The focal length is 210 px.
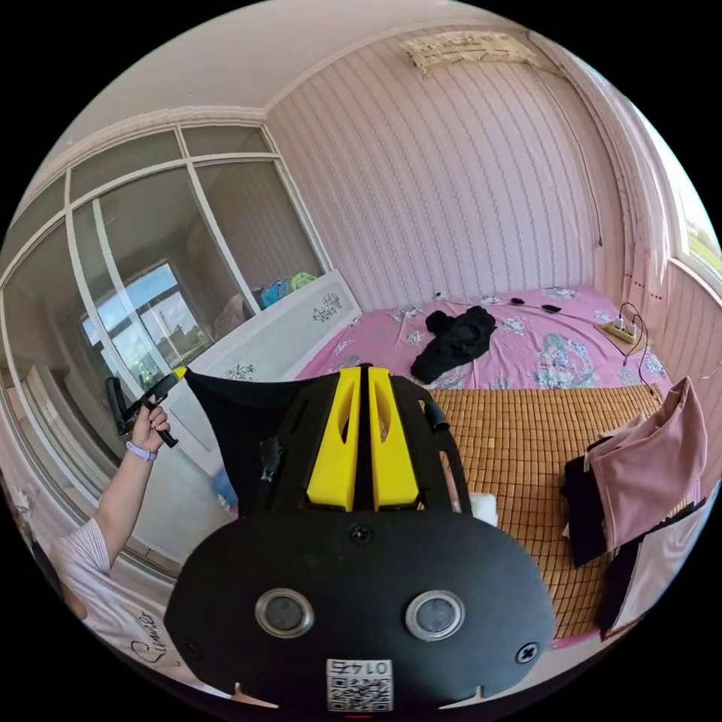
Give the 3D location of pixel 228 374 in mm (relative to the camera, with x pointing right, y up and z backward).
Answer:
(-704, -32, -1013)

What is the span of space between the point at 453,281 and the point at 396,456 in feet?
5.347

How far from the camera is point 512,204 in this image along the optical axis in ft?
2.771

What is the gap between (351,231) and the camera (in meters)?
1.480

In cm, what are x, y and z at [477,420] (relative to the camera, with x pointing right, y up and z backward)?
(38.7, -17.1, -61.3)

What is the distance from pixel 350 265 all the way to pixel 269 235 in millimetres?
825

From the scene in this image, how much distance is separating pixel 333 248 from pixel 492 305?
4.396ft

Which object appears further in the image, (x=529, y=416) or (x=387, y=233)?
(x=387, y=233)

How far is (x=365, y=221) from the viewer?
1.383 m

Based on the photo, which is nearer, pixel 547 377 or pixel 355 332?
pixel 547 377

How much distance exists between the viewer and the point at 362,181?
3.814ft

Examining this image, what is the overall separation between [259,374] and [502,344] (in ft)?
4.253

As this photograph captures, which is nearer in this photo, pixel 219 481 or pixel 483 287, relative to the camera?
pixel 219 481

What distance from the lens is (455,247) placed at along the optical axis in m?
1.233

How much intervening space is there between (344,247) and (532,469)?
6.050 feet

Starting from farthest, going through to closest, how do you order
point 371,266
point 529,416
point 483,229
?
1. point 371,266
2. point 483,229
3. point 529,416

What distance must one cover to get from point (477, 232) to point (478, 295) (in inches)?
17.88

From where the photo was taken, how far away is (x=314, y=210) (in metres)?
1.464

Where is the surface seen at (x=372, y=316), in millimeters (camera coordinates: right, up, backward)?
(120, 441, -1759)

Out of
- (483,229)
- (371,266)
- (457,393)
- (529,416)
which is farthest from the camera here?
(371,266)

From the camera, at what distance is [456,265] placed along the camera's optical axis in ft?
4.289

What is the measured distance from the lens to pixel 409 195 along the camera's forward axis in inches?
44.41

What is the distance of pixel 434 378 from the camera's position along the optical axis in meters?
0.856
